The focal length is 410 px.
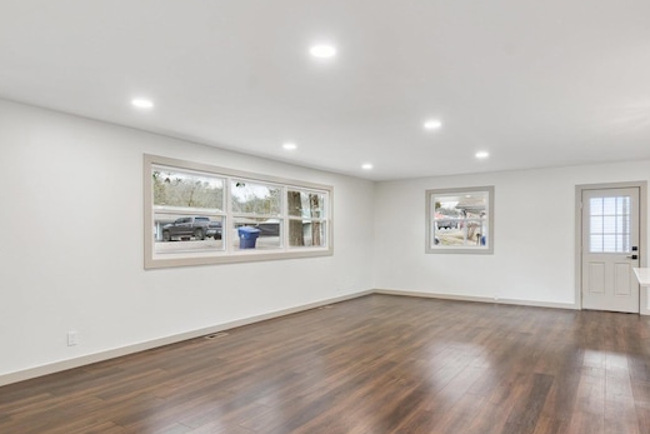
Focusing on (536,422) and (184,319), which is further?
(184,319)

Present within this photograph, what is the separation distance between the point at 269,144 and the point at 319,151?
812 millimetres

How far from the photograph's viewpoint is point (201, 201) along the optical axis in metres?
5.51

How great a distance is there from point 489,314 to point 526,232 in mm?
1839

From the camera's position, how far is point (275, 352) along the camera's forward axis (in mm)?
4515

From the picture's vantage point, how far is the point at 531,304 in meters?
7.12

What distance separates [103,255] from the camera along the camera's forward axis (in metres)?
4.40

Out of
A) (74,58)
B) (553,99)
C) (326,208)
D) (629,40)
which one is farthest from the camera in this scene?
(326,208)

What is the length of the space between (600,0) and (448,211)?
6410 mm

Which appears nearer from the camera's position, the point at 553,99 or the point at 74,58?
the point at 74,58

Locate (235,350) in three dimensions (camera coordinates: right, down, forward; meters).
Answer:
(-0.99, 1.50, 4.59)

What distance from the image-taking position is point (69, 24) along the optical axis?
2433 millimetres

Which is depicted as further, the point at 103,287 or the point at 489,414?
the point at 103,287

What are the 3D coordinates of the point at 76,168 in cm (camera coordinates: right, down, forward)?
(-247, -48, 426)

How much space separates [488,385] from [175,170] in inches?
167

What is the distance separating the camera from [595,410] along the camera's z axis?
287 cm

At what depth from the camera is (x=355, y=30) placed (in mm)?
2416

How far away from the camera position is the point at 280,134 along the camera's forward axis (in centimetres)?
493

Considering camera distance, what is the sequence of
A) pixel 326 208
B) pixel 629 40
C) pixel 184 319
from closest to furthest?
pixel 629 40 < pixel 184 319 < pixel 326 208

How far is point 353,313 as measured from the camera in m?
6.72

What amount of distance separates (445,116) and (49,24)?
325 centimetres

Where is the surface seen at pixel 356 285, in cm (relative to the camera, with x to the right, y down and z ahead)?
(67, 144, 846)

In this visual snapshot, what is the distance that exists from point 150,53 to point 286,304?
4.65 meters
